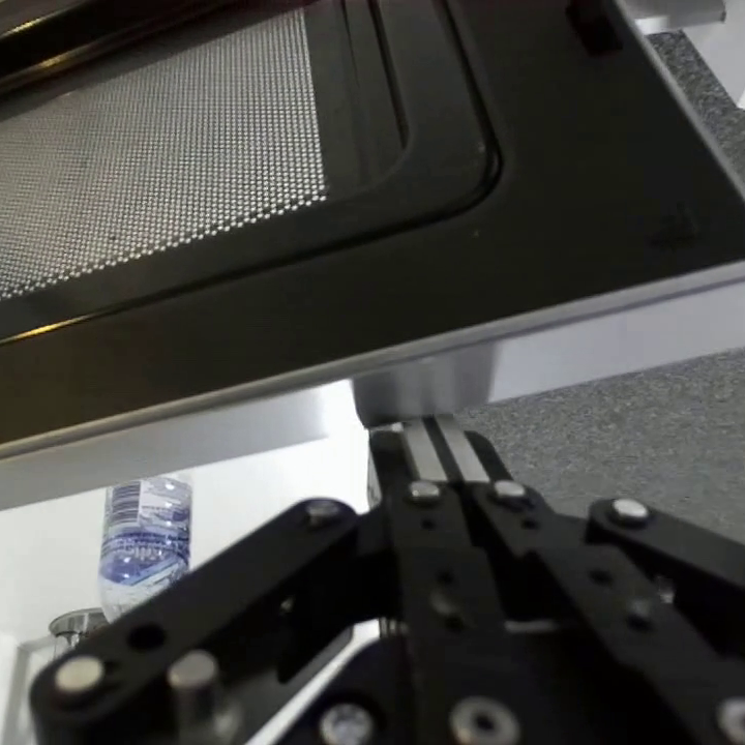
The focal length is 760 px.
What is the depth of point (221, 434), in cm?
16.5
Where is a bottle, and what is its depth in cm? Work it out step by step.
Location: (146, 513)
Opposite edges: (101, 545), (190, 548)
Span in the image = sqrt((190 - 101)^2 + (548 - 545)^2) = 89 px
Physical span ≈ 7.4 cm
Depth = focal length * physical span / span in the image = 760 * 7.4 / 89 = 63.2 cm
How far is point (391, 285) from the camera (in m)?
0.154
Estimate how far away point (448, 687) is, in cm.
7.9
